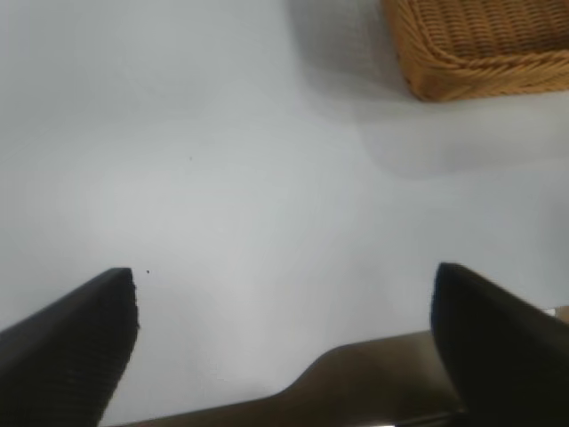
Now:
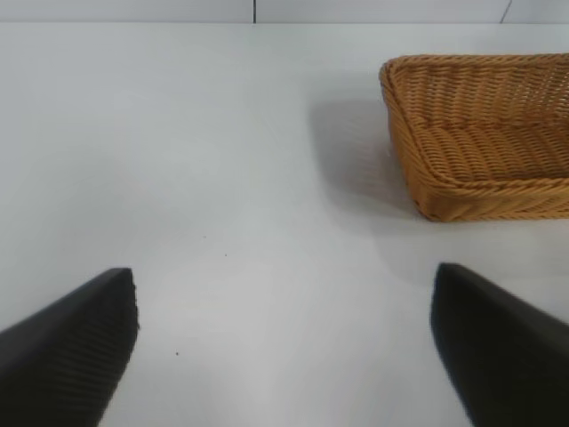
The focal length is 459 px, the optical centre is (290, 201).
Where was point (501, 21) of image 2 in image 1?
out of view
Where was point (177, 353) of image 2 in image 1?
[148, 271]
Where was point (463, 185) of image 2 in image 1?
[467, 64]
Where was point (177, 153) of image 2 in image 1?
[119, 26]
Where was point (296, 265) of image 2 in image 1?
[272, 163]
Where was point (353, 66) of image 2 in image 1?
out of view
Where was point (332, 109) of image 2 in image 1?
out of view
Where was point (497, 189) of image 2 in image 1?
[506, 66]
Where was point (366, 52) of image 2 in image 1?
out of view
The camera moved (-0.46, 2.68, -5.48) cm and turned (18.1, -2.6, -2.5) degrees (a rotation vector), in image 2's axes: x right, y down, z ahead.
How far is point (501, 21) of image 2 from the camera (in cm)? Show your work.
Match in image 1: out of view, so can't triangulate
Estimated depth: about 71.4 cm
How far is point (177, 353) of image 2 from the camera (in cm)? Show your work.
Match in image 1: (148, 271)
Lens distortion: small
Without the rotation = (148, 271) rotated by (-18.1, 2.6, 2.5) degrees = (151, 424)
Disparity in y = 424 - 353 = 71 px
Pixels from centre = 424 - 201 = 223 px
Depth = (focal length * move down - pixels from centre * move ahead) / disparity = (459 * 2.68 - 223 * (-5.48)) / 71 = (1230.12 - (-1222.04)) / 71 = 2452.16 / 71 = 34.5 cm
